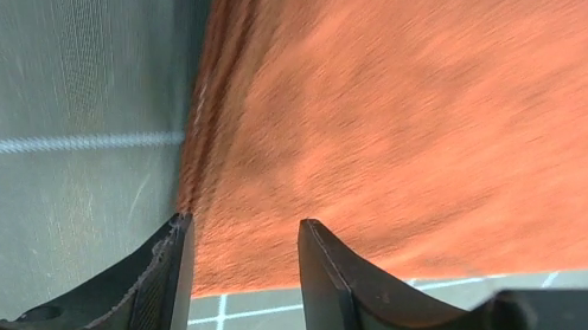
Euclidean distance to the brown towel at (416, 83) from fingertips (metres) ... 0.07
